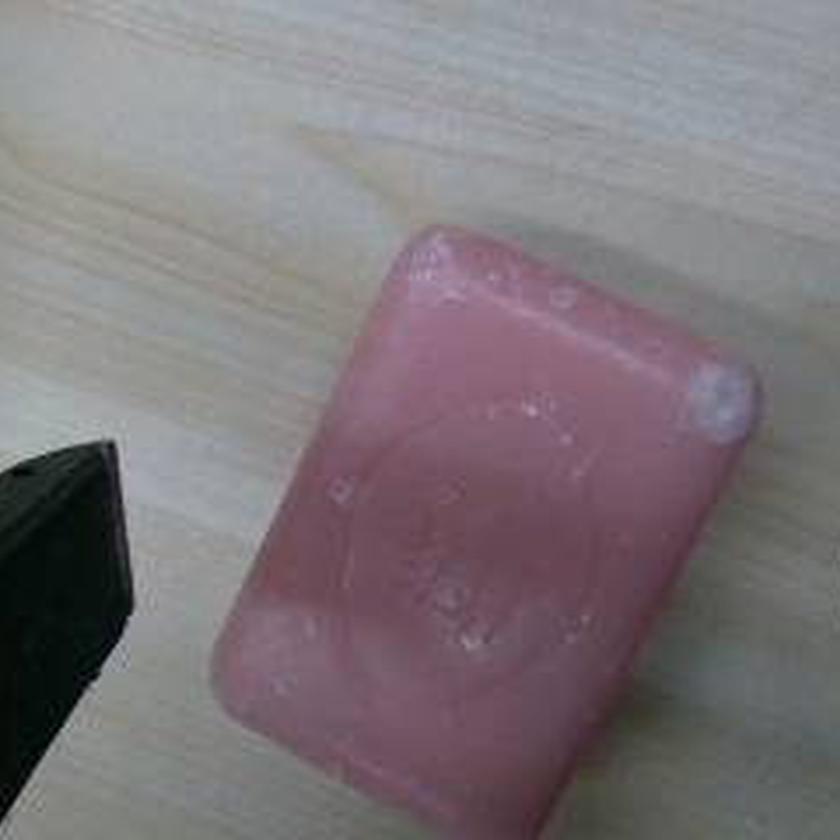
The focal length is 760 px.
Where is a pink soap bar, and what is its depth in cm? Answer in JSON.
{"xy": [530, 442], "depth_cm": 9.5}
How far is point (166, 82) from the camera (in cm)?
13.2
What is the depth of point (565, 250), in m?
0.12
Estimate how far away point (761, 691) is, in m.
0.12
